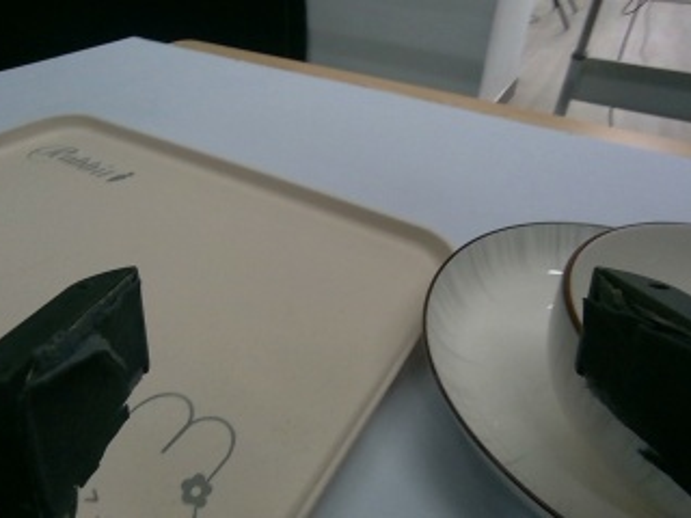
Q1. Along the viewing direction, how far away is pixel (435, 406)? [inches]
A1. 8.1 inches.

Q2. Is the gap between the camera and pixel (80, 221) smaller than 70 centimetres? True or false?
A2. True.

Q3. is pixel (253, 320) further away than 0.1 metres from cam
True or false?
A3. True.

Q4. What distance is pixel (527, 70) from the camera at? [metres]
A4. 2.501 metres.

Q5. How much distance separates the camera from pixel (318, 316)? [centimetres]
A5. 24.0 centimetres.

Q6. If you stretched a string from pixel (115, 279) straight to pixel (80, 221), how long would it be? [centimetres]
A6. 24.9 centimetres.

